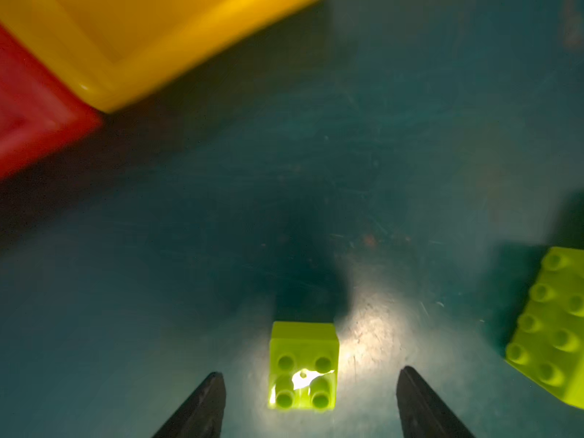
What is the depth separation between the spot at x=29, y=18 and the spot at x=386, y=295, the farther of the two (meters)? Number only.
0.053
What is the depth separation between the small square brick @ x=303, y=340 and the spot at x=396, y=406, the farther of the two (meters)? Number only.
0.026
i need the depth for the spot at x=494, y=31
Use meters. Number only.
0.113
